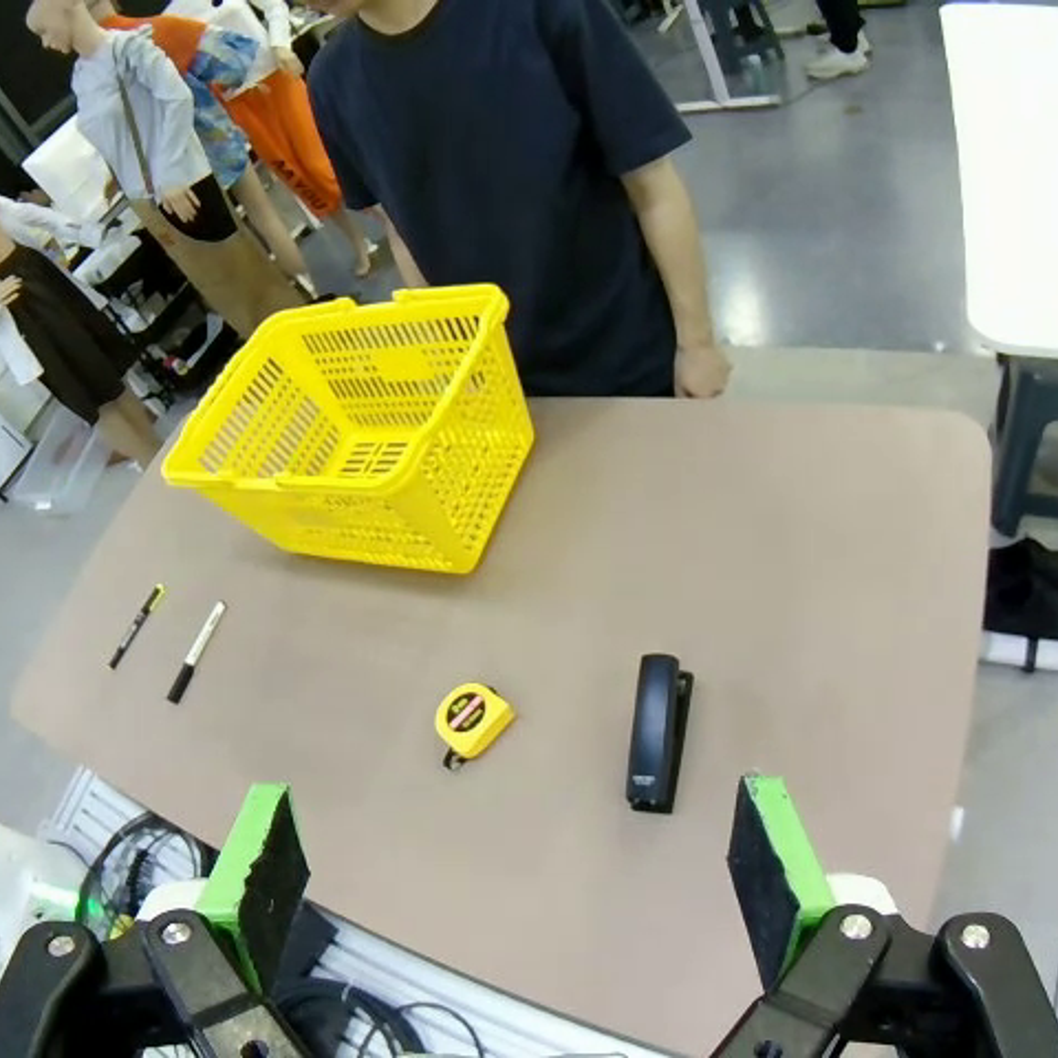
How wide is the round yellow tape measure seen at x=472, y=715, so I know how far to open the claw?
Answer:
0.059 m
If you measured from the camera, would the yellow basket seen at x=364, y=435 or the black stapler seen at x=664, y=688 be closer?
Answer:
The black stapler
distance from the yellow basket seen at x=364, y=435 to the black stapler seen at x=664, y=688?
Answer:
0.568 m
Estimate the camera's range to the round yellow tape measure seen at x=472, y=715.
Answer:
0.677 m
